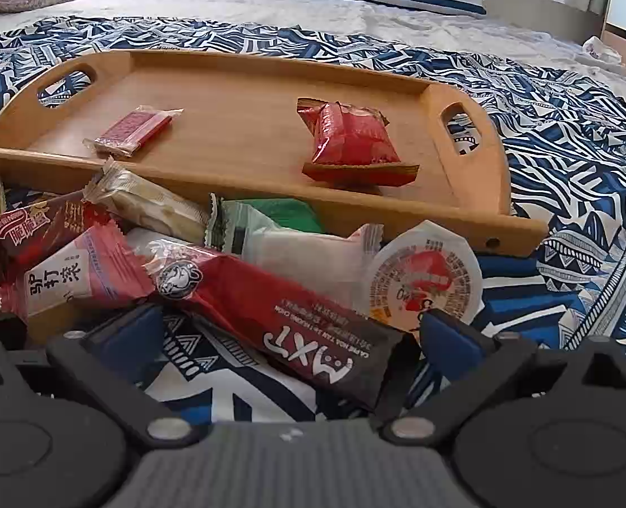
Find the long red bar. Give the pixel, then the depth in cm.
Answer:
(287,310), 14.9 cm

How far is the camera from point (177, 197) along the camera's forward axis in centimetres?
19.6

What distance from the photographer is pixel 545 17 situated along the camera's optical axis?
133.6 centimetres

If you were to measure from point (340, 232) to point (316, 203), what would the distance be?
0.020 meters

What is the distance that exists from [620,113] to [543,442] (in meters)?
0.708

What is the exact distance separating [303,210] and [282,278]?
48 mm

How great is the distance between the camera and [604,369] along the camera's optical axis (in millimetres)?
70

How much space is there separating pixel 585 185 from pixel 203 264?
0.318 m

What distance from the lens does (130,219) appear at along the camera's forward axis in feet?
0.592

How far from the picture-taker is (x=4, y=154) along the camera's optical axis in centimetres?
20.0

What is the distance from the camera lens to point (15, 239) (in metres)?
0.144

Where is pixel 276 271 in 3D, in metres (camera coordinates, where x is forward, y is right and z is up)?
(0.160, -0.014, -0.007)

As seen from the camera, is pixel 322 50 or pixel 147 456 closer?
pixel 147 456

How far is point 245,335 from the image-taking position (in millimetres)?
149

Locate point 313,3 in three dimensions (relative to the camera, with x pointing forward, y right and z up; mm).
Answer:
(958, 6, 656)

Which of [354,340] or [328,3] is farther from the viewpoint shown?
[328,3]

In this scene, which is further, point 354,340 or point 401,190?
point 401,190

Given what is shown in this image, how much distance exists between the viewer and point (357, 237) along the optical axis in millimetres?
164
